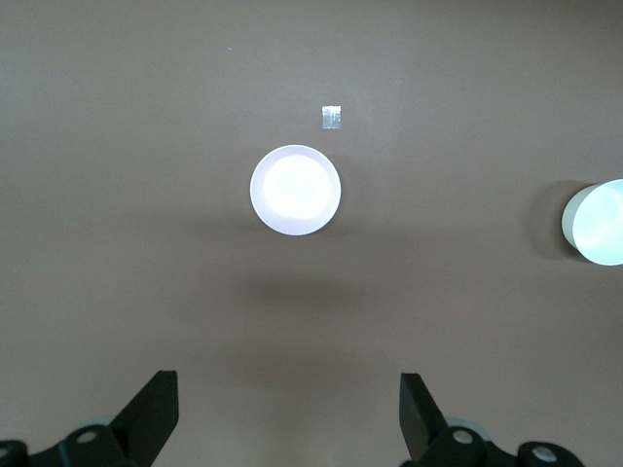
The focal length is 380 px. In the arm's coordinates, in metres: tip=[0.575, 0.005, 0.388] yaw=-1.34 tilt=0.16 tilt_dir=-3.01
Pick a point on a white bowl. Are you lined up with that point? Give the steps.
White bowl: pixel (295, 180)
Spot straight below the gripper: (311, 215)
Gap right in the image ≈ -0.021 m
Gap up in the image ≈ 0.050 m
Image right, in the arm's axes = (cos(yaw), sin(yaw)) = (cos(-1.34), sin(-1.34)) = (0.229, -0.973)
Image up, in the arm's axes = (-sin(yaw), cos(yaw)) = (0.973, 0.229)
Move = gap right × image right + gap up × image up = -0.021 × (0.229, -0.973) + 0.050 × (0.973, 0.229) = (0.044, 0.032) m
Goal = tip + move = (0.575, 0.005) + (0.044, 0.032) = (0.619, 0.037) m
Length of the move = √(0.044² + 0.032²) = 0.054 m
Lined up (within 0.02 m)? 0.054 ≥ 0.02, so no
